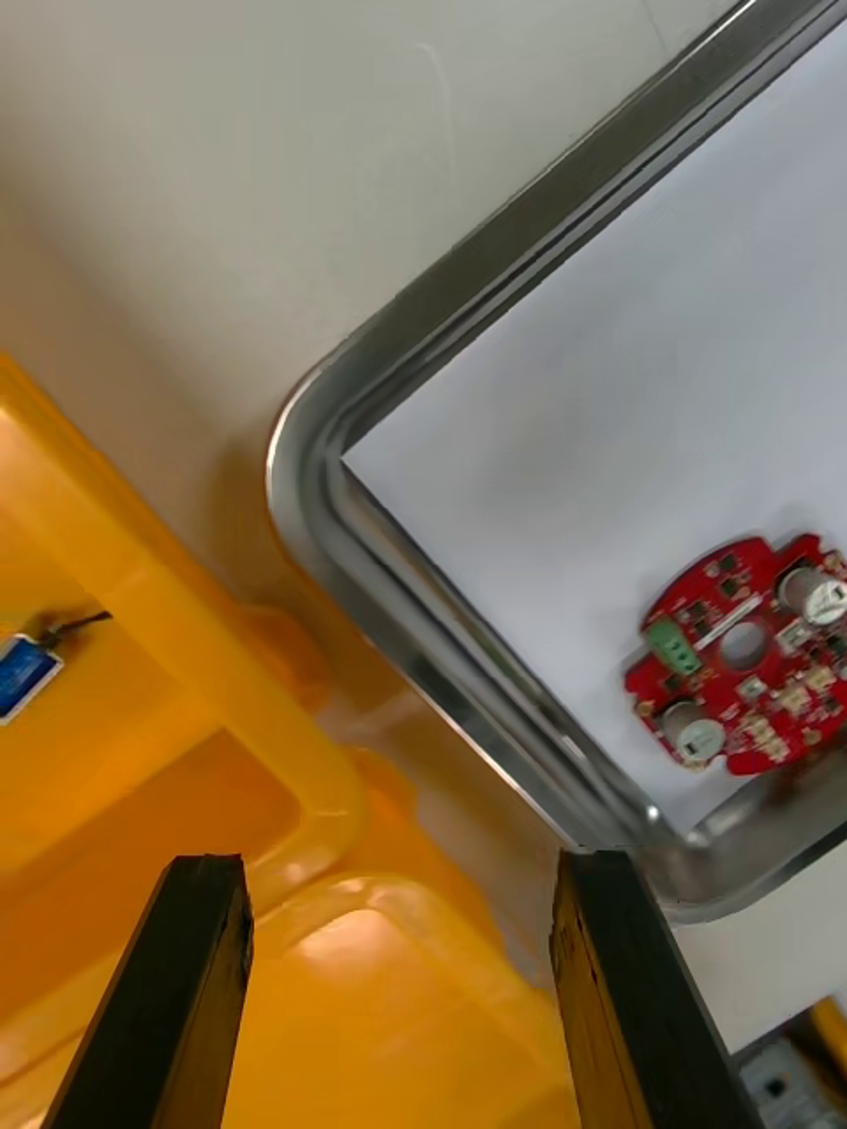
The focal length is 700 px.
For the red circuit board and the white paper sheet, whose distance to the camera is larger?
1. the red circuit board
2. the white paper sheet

1

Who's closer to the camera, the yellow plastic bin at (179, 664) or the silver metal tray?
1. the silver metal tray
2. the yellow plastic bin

2

